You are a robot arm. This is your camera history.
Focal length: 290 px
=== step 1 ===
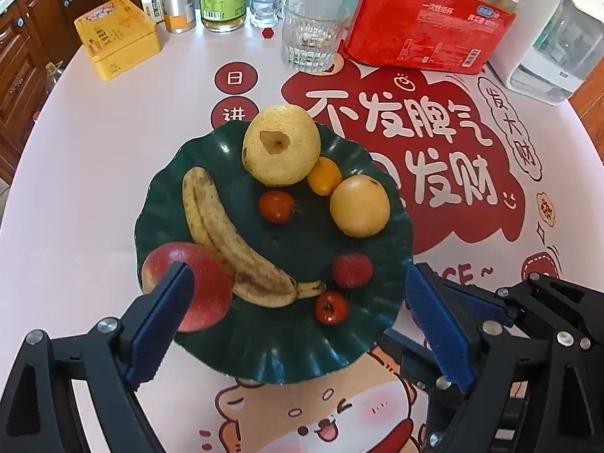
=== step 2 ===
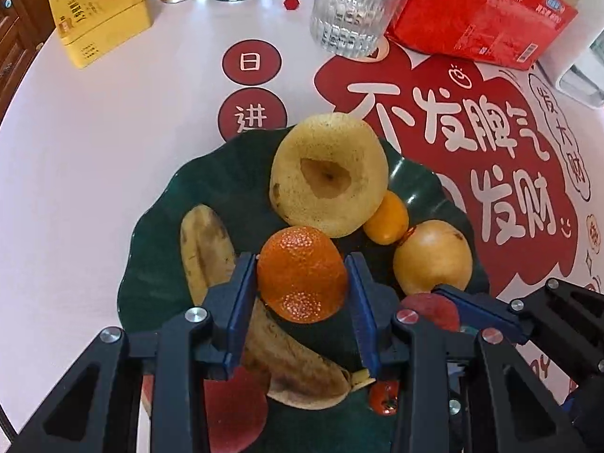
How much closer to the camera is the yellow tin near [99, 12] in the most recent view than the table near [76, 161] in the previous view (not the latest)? 63 millimetres
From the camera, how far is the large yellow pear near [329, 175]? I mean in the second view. 150 millimetres
